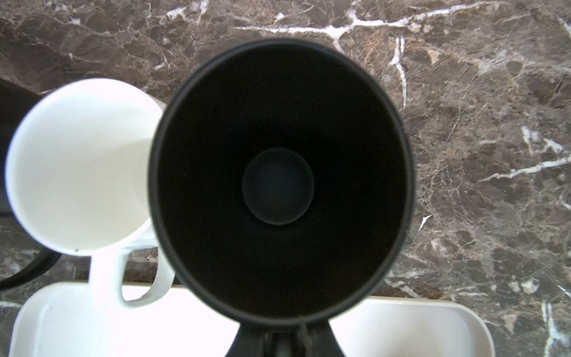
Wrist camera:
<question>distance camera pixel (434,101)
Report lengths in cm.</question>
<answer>19.9 cm</answer>
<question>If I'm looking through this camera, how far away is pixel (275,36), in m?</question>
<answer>0.201 m</answer>
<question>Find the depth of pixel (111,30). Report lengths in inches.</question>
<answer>7.7 in</answer>
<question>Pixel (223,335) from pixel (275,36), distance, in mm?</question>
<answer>264 mm</answer>
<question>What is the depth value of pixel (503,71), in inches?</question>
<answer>8.1 in</answer>
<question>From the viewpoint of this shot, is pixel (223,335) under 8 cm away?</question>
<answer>No</answer>
